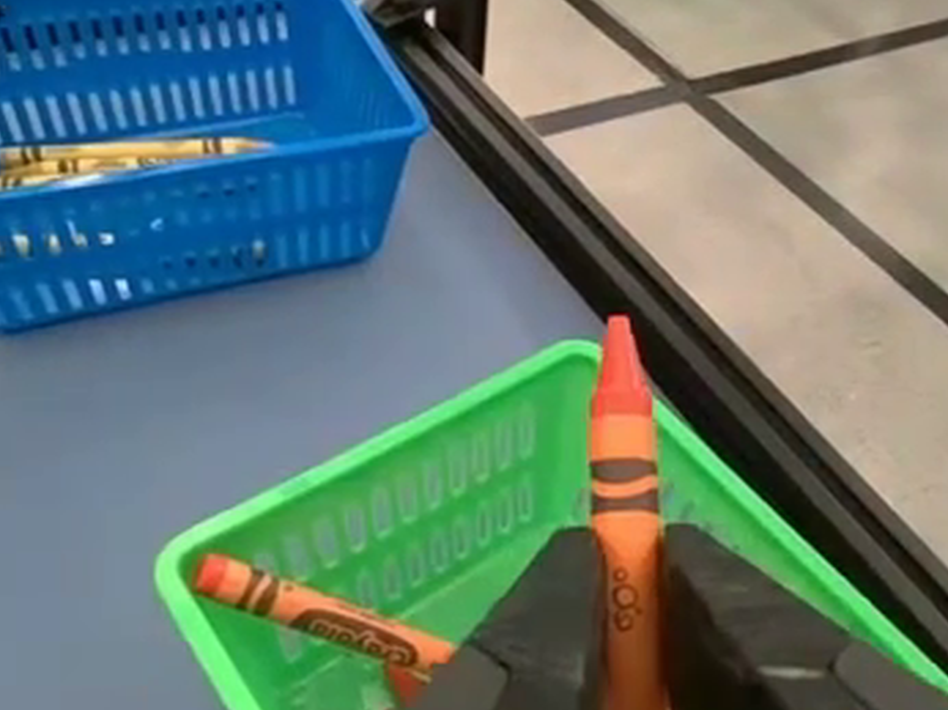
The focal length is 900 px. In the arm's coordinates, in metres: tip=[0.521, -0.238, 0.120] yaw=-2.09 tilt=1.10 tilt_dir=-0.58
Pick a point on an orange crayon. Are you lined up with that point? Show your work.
Orange crayon: pixel (617, 475)
Going straight down, the gripper lands at: (626, 583)
Gap right in the image ≈ -0.003 m
Gap up in the image ≈ 0.007 m
Image right, in the arm's axes = (cos(yaw), sin(yaw)) = (cos(-2.09), sin(-2.09)) = (-0.496, -0.868)
Image up, in the arm's axes = (-sin(yaw), cos(yaw)) = (0.868, -0.496)
Move = gap right × image right + gap up × image up = -0.003 × (-0.496, -0.868) + 0.007 × (0.868, -0.496) = (0.008, -0.001) m
New position = tip + move = (0.521, -0.238) + (0.008, -0.001) = (0.529, -0.239) m
Length of the move = √(0.008² + (-0.001)²) = 0.008 m
Lined up (within 0.02 m)? 0.008 < 0.02, so yes
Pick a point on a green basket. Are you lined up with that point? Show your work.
Green basket: pixel (461, 530)
Going straight down, the gripper lands at: (626, 583)
Gap right in the image ≈ -0.019 m
Gap up in the image ≈ 0.074 m
Image right, in the arm's axes = (cos(yaw), sin(yaw)) = (cos(-2.09), sin(-2.09)) = (-0.496, -0.868)
Image up, in the arm's axes = (-sin(yaw), cos(yaw)) = (0.868, -0.496)
Move = gap right × image right + gap up × image up = -0.019 × (-0.496, -0.868) + 0.074 × (0.868, -0.496) = (0.074, -0.020) m
New position = tip + move = (0.521, -0.238) + (0.074, -0.020) = (0.595, -0.258) m
Length of the move = √(0.074² + (-0.020)²) = 0.077 m
Lined up (within 0.02 m)? 0.077 ≥ 0.02, so no
